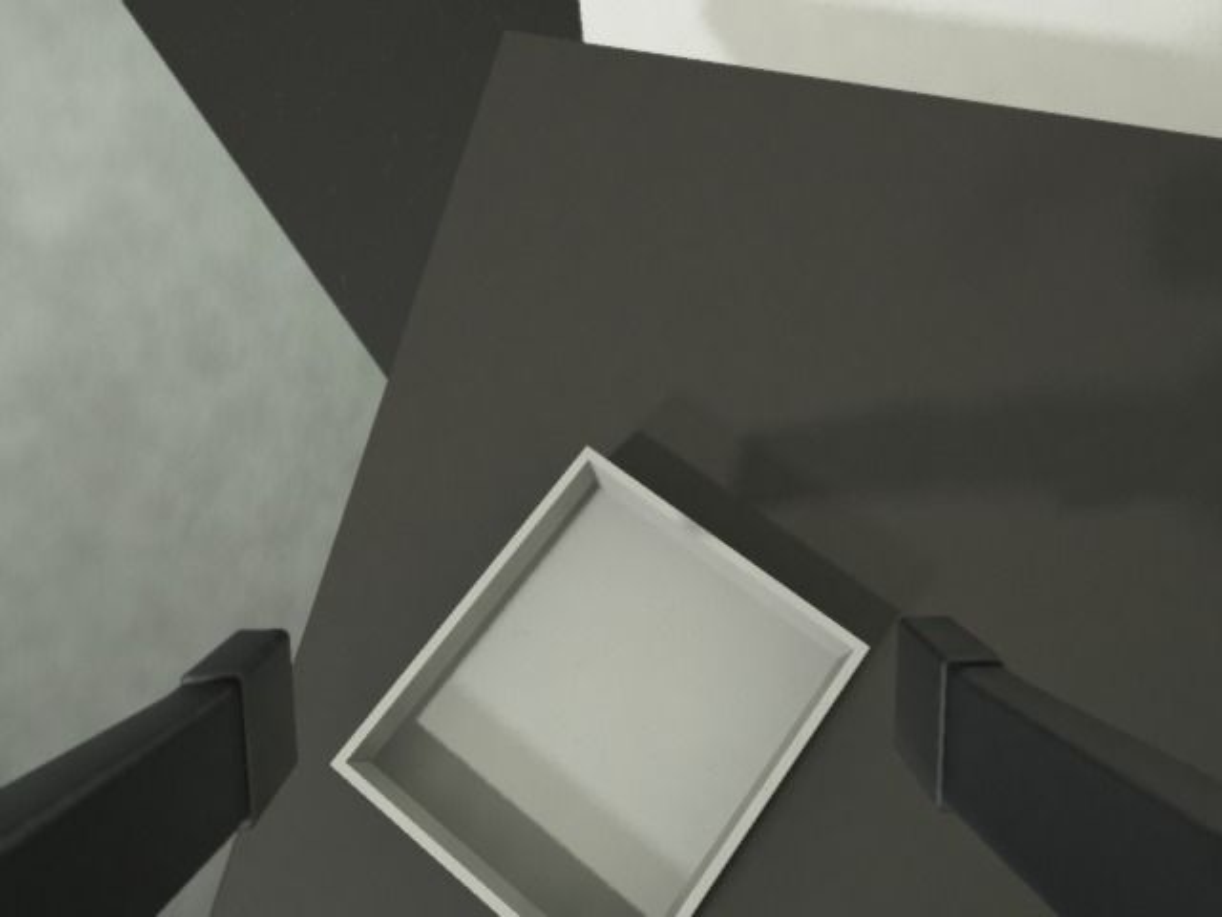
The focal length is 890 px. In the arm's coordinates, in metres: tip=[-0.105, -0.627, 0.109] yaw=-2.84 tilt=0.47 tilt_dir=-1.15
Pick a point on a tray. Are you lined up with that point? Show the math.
Tray: pixel (600, 709)
Spot straight below the gripper: (624, 724)
Error right in the image ≈ -0.008 m
Error up in the image ≈ 0.005 m
Image right, in the arm's axes = (cos(yaw), sin(yaw)) = (cos(-2.84), sin(-2.84)) = (-0.955, -0.297)
Image up, in the arm's axes = (-sin(yaw), cos(yaw)) = (0.297, -0.955)
Move = error right × image right + error up × image up = -0.008 × (-0.955, -0.297) + 0.005 × (0.297, -0.955) = (0.009, -0.002) m
Goal = tip + move = (-0.105, -0.627) + (0.009, -0.002) = (-0.096, -0.629) m
Distance to move = √(0.009² + (-0.002)²) = 0.009 m
Lined up (within 0.02 m)? 0.009 < 0.02, so yes
